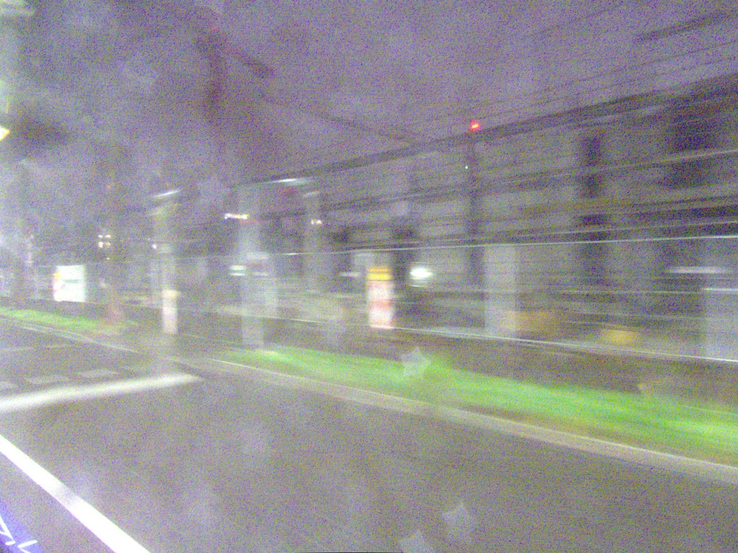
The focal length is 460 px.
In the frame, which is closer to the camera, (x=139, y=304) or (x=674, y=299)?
(x=674, y=299)

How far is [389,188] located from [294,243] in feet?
23.5

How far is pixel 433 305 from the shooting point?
20.8 meters

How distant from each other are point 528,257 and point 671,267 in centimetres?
699

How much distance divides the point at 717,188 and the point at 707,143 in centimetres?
160

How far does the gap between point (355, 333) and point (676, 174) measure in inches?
509

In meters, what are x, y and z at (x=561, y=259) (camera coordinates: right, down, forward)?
(7.18, -0.61, 17.44)

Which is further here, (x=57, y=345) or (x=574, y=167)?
(x=574, y=167)

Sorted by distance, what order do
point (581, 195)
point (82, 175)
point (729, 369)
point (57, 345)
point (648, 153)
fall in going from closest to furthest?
point (729, 369)
point (57, 345)
point (648, 153)
point (581, 195)
point (82, 175)

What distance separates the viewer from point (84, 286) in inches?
854

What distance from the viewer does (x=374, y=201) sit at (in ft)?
74.6

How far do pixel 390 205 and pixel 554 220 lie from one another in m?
7.71

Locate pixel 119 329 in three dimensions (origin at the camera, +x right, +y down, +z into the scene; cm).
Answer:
(-660, 137, 1199)

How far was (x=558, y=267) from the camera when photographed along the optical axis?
17.5m

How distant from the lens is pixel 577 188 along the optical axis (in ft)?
56.0

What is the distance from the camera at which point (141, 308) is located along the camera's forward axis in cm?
1785

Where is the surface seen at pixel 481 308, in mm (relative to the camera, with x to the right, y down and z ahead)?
(4709, 1323, 19402)

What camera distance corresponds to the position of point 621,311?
16.2m

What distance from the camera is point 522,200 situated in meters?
18.3

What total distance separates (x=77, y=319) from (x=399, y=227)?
14.1 meters

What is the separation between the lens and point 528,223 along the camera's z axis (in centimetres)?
1815

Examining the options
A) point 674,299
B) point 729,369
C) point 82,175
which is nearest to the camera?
point 729,369

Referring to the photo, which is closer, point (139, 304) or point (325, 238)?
point (139, 304)
